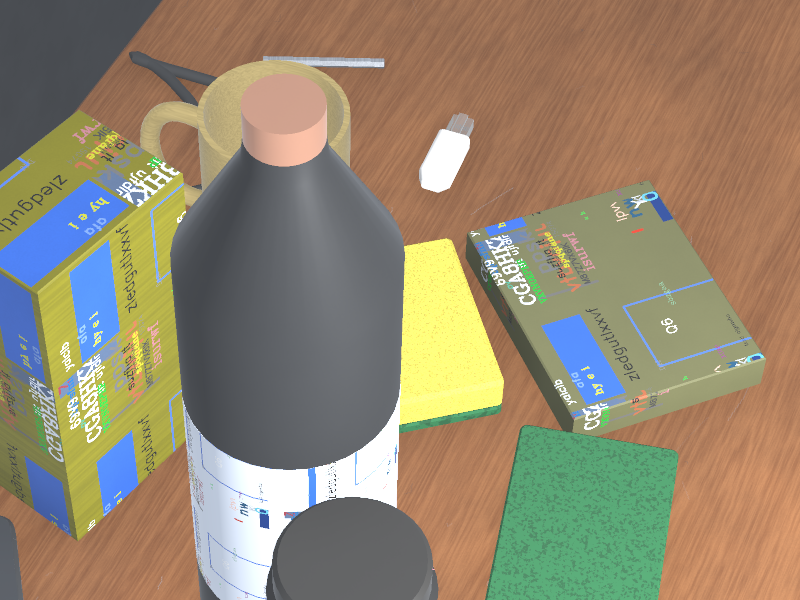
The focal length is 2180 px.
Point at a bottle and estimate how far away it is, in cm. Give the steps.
Position in the image: (284, 337)
Endpoints: (178, 344), (401, 325)
Size in the image = √((401 - 178)² + (344 - 325)²) = 224 px
Actual size ≈ 8.5 cm
Distance from the camera = focal length × actual size / size in the image = 2180 × 8.5 / 224 = 82.7 cm
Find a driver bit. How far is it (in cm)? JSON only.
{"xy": [333, 61], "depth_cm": 121.2}
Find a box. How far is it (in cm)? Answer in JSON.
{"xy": [87, 322], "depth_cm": 91.5}
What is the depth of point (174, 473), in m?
1.034
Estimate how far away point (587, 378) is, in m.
1.050
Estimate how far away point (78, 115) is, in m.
0.937
